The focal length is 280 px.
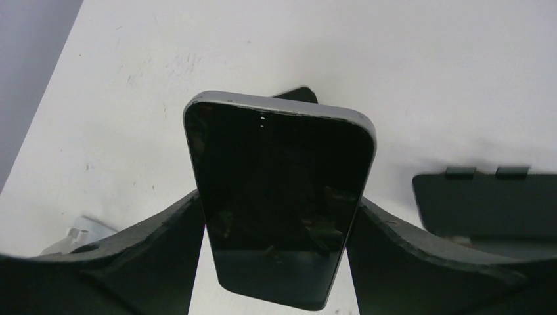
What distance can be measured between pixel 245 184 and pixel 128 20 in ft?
1.674

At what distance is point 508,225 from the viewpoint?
29.2 centimetres

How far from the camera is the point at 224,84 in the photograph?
1.375 ft

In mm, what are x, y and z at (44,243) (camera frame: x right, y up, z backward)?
(-386, -137, -462)

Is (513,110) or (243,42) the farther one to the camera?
(243,42)

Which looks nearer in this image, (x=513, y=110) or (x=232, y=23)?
(x=513, y=110)

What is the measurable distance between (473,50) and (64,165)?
0.630 metres

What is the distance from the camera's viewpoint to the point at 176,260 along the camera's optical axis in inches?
4.07

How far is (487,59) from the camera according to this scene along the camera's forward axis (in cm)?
33.5

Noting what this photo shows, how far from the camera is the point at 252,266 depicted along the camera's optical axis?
0.161 m

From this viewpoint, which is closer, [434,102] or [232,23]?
[434,102]

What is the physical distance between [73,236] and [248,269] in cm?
33.7

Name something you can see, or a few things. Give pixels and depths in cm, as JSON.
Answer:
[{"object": "stand", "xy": [299, 94], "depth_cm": 38.1}, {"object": "phone", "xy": [282, 170], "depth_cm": 11.1}]

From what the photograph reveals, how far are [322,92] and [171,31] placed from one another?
27.2 cm

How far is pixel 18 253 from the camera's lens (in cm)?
47.4

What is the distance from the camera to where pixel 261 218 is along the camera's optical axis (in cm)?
13.2

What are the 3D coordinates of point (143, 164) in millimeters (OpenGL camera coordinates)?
(-208, -7, -434)

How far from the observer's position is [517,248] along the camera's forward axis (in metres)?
0.284
